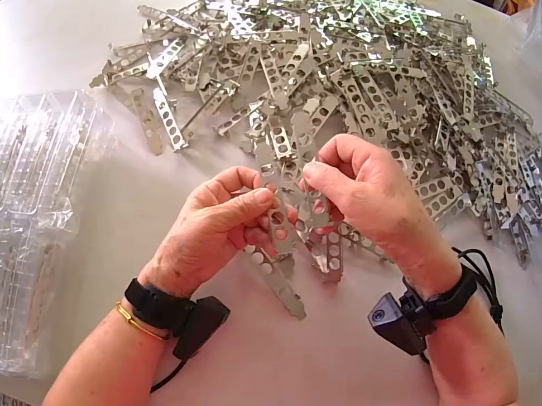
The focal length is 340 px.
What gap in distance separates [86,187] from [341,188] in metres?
0.32

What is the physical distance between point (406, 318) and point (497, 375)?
0.13m

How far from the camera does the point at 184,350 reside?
0.32 metres

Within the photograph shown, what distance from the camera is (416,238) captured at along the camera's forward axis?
0.820 feet

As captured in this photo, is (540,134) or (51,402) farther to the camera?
(540,134)

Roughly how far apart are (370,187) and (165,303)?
0.21m

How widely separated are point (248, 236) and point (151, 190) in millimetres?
142

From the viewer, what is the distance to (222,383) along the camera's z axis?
327 mm

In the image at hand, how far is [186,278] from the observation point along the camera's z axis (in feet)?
1.04

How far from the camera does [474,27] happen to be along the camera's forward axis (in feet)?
1.82

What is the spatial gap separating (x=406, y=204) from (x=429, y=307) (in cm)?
9.3

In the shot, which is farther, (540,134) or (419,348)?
(540,134)

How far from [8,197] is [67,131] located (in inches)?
4.39

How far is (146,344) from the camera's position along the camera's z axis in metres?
0.30

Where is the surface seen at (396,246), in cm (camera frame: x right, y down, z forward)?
(10.0, 3.3, 25.7)

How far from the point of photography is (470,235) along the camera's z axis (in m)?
0.40

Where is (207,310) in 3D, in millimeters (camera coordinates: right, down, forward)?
(-61, 106, 321)

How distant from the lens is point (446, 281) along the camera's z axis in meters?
0.25

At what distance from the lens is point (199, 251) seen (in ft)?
1.02

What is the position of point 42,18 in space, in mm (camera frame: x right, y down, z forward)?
(-513, -455, 585)
